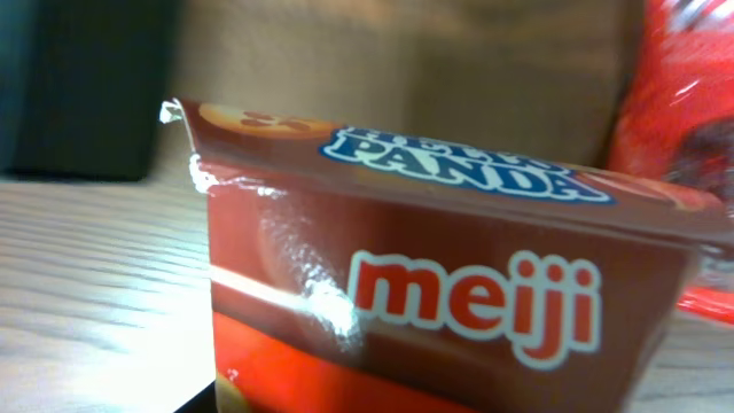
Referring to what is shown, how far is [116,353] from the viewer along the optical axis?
0.591 feet

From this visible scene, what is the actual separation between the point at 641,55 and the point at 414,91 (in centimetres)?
10.4

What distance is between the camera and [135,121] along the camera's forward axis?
0.18m

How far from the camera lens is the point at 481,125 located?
18.8 cm

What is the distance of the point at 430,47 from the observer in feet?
0.61

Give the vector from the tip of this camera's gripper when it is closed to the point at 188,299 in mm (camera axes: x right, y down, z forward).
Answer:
(-86, 12, 87)

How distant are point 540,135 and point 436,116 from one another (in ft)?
0.18

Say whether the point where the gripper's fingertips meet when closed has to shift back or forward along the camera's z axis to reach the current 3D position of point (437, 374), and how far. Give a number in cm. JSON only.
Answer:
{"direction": "back", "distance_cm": 4.4}

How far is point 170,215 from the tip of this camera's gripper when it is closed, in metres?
0.13

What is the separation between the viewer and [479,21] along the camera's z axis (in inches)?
7.35

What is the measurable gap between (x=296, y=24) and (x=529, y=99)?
4.83 inches

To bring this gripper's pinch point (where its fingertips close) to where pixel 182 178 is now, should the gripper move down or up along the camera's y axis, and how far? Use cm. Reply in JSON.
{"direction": "up", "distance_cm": 4.8}

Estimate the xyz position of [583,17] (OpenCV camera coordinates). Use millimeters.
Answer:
(113, -96, 190)

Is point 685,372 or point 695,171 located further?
point 685,372

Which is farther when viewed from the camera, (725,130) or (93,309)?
(93,309)

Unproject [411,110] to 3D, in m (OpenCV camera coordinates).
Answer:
(0.024, -0.047, 0.186)

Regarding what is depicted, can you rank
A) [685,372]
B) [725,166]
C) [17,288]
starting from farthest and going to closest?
[685,372], [17,288], [725,166]

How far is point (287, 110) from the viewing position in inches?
7.18

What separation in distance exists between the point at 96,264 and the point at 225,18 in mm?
134

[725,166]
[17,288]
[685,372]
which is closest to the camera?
[725,166]

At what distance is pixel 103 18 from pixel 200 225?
0.11m

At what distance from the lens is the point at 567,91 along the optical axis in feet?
0.62

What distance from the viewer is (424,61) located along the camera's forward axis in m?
0.19

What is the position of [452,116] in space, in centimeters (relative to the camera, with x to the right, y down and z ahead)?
(4.5, -4.4, 18.7)

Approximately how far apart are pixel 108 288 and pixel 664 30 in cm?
28.0

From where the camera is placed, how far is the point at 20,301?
177mm

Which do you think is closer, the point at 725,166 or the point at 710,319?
the point at 725,166
